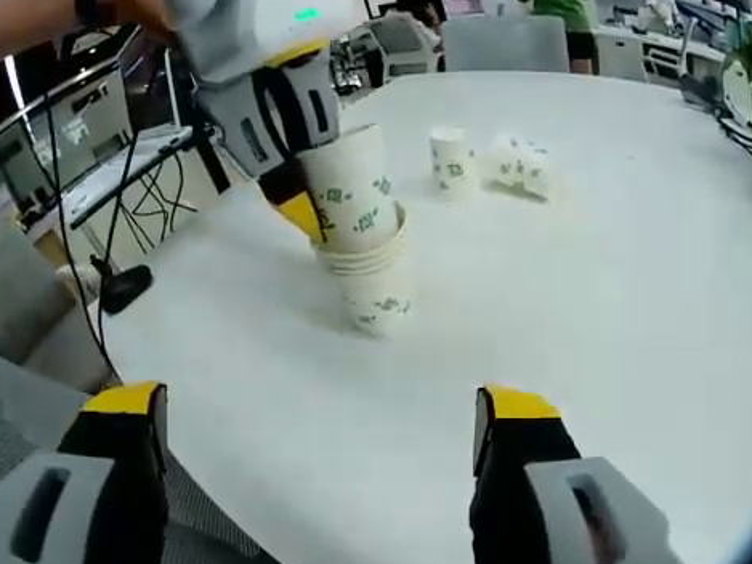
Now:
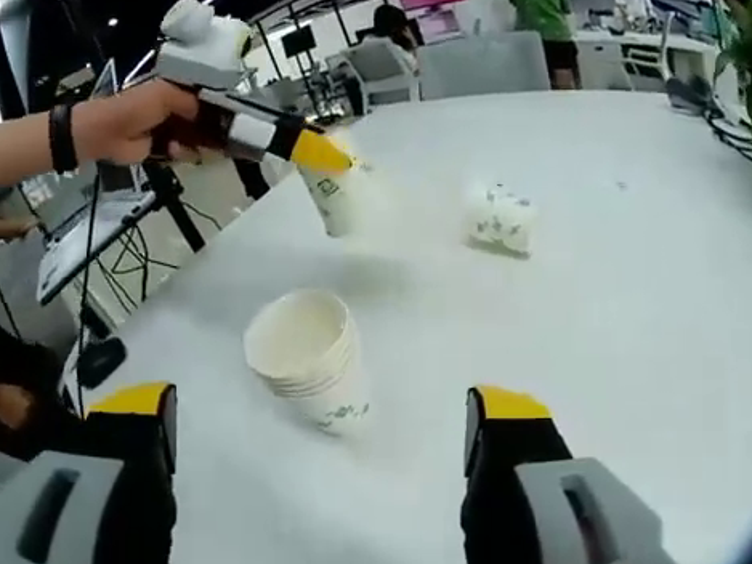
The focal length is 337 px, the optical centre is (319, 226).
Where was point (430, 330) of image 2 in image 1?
[458, 254]
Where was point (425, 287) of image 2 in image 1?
[452, 220]
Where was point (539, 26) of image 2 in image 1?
[558, 14]
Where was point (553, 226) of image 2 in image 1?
[567, 181]
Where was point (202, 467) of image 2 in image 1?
[234, 378]
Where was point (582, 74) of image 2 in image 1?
[601, 65]
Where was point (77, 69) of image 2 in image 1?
[93, 31]
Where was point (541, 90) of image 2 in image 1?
[560, 72]
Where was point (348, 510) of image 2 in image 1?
[386, 411]
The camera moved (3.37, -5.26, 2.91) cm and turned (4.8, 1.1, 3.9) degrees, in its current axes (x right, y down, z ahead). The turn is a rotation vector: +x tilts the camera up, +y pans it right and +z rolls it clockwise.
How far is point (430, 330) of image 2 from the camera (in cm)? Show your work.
In image 1: (458, 254)
Lens distortion: too large to triangulate
Depth by eye ≈ 29.4 cm
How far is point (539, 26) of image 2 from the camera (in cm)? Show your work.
In image 1: (558, 14)
Lens distortion: too large to triangulate
Depth by eye ≈ 148.1 cm
